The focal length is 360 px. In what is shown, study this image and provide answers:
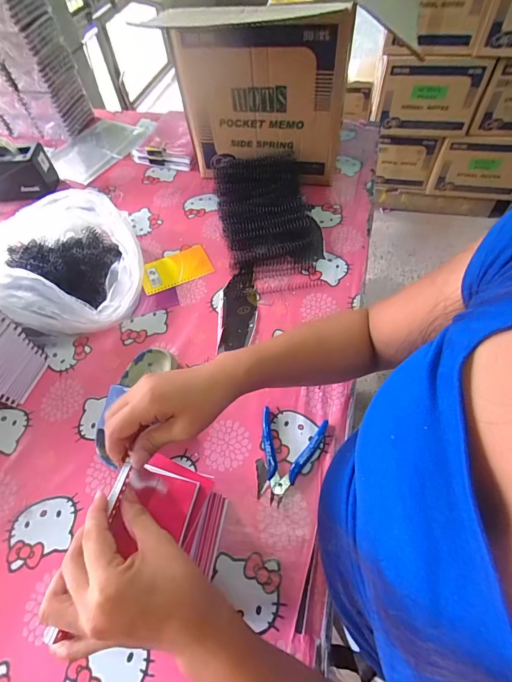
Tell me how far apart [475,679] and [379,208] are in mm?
2151

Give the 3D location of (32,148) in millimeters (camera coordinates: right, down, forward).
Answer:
(-484, -418, 772)

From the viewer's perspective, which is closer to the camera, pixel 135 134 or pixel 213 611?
pixel 213 611

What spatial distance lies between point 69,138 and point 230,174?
0.56 metres

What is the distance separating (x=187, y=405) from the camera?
0.992ft

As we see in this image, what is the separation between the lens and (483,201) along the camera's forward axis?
72.02 inches

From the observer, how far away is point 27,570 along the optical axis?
16.50 inches

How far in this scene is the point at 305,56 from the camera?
0.60 metres

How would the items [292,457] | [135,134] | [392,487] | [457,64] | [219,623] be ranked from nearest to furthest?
1. [392,487]
2. [219,623]
3. [292,457]
4. [135,134]
5. [457,64]

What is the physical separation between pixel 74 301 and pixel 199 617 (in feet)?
1.49

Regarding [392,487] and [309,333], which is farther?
[309,333]

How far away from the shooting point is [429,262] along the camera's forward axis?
171.2 centimetres

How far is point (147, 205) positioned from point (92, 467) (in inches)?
21.81

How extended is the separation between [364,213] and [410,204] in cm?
148.3

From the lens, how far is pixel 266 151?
723 millimetres

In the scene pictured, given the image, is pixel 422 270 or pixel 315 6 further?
pixel 422 270

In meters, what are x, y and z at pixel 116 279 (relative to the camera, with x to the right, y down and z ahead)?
(-0.242, -0.108, 0.620)

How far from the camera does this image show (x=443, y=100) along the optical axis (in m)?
1.53

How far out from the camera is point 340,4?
519 millimetres

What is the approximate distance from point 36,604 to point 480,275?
0.55m

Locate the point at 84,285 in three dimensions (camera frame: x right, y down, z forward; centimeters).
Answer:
(-30.1, -9.6, 62.5)

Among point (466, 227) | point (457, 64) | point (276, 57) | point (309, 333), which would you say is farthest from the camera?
point (466, 227)

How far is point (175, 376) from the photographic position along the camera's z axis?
1.024ft
